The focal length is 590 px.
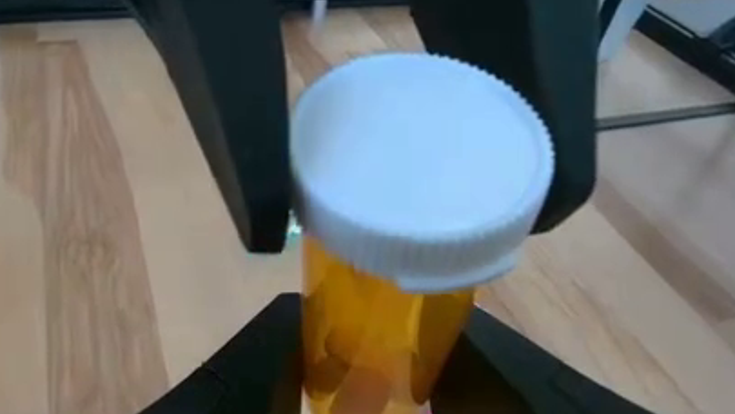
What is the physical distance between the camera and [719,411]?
27.7 cm

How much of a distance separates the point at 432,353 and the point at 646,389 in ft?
0.790

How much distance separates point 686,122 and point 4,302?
19.03 inches

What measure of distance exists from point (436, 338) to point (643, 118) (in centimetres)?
44.8

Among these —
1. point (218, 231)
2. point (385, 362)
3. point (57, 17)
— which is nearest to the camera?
point (385, 362)

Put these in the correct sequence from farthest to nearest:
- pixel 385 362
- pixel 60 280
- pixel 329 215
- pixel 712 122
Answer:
pixel 712 122
pixel 60 280
pixel 385 362
pixel 329 215

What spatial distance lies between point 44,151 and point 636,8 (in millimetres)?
464

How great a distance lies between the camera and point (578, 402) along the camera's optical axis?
67 millimetres

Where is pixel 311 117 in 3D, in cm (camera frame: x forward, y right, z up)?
(6.0, -0.6, 0.9)

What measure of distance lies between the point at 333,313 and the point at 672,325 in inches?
11.48

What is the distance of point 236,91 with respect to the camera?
2.42 inches

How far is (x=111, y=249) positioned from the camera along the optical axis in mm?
277

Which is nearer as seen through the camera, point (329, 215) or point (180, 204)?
point (329, 215)

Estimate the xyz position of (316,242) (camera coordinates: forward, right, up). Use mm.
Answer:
(60, -5, -4)

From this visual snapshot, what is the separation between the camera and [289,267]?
29.1 cm

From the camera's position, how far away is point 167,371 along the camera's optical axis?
0.772ft

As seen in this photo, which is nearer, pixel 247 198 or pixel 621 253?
pixel 247 198

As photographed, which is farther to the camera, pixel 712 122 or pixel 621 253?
pixel 712 122

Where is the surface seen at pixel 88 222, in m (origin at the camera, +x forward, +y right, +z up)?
(0.287, -0.144, -0.008)

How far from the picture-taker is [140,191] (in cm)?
31.1

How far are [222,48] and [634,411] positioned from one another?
59mm

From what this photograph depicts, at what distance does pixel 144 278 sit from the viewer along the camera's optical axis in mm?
268

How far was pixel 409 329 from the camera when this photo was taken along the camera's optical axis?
7.0 cm
